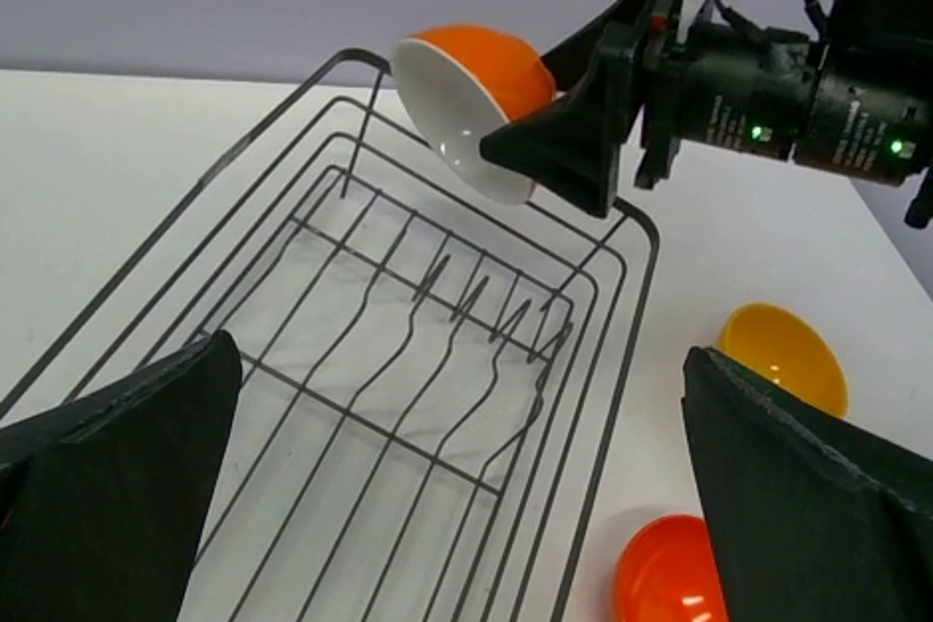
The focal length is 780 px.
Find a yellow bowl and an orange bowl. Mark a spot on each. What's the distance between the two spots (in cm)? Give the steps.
Yellow bowl: pixel (767, 340), depth ~ 63.2 cm
Orange bowl: pixel (671, 611), depth ~ 47.5 cm
Difference in the image plane ~ 19.0 cm
Depth difference = 63.2 - 47.5 = 15.7 cm
Total distance = sqrt(difference in the image plane**2 + depth difference**2) = sqrt(19.0**2 + 15.7**2) = 24.6 cm
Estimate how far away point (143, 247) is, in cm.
49.4
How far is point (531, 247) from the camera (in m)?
0.633
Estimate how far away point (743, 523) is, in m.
0.114
